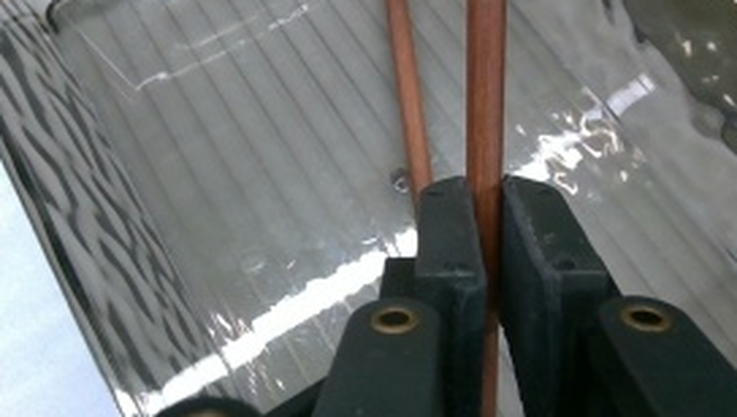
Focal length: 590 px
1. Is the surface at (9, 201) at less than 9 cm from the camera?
No.
